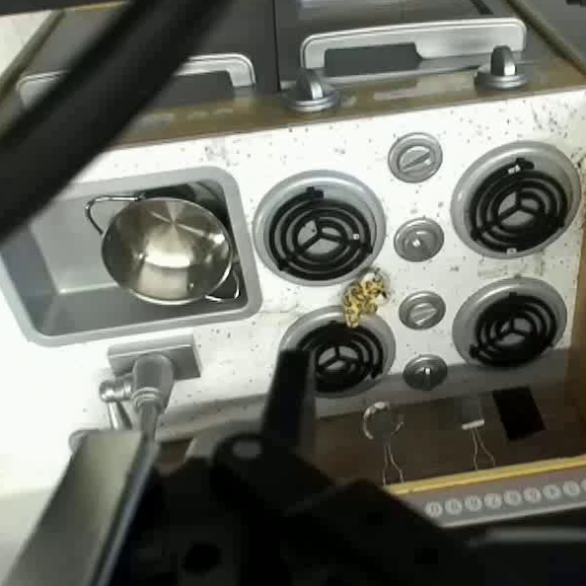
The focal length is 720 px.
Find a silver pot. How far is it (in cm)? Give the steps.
Position in the image: (165, 237)
Opposite edges: (102, 251), (232, 247)
Size in the image = √((232 − 102)² + (251 − 247)²) = 130 px
Real size ≈ 12.9 cm
Distance = focal length × real size / size in the image = 720 × 12.9 / 130 = 71.4 cm
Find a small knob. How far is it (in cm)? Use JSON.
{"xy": [502, 77], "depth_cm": 66.9}
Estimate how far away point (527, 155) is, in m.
0.667
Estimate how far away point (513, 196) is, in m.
0.685
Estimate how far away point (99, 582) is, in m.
0.085
